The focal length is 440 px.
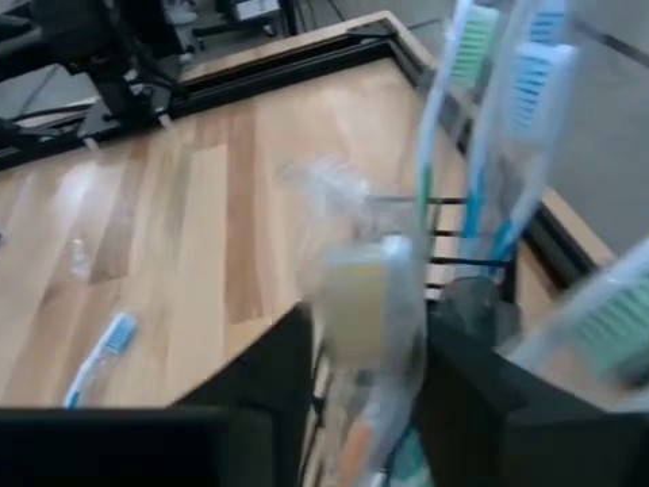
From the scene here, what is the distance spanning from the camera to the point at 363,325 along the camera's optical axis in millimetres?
87

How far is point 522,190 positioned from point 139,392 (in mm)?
269

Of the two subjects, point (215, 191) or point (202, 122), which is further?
point (202, 122)

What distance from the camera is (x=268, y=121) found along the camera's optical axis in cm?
53.1

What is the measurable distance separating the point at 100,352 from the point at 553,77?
0.324 meters

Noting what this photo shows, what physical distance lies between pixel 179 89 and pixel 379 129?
0.980 feet

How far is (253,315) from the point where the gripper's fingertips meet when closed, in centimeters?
22.7

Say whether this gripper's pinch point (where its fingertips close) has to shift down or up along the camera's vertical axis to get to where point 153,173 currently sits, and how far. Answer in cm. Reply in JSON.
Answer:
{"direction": "up", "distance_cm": 9.9}

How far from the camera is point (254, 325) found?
0.318 meters

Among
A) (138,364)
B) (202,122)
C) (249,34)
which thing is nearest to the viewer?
(138,364)

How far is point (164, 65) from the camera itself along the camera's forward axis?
0.683 meters

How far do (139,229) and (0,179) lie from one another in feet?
1.004

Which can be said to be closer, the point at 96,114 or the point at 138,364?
the point at 138,364

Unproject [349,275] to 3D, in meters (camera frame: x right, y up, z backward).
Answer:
(0.005, -0.006, -0.085)

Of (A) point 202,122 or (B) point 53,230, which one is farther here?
(A) point 202,122

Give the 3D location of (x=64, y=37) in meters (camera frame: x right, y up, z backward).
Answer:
(-0.299, 0.236, -0.493)

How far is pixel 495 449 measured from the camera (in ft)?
0.193

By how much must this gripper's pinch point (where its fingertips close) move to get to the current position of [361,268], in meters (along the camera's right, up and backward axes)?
(-0.001, 0.014, 0.025)

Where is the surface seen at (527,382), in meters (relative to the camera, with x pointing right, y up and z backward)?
(0.030, -0.021, -0.066)

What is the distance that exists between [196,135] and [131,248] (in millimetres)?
194

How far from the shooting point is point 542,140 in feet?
0.477

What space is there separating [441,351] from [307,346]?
0.082 feet

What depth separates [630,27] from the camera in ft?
7.131

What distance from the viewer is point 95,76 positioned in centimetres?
54.6

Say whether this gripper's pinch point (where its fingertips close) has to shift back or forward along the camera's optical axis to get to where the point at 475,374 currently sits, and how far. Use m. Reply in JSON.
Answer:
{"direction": "back", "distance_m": 0.041}

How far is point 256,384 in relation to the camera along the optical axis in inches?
2.57

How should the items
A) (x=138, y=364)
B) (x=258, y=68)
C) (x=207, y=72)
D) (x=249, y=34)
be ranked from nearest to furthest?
1. (x=138, y=364)
2. (x=258, y=68)
3. (x=207, y=72)
4. (x=249, y=34)
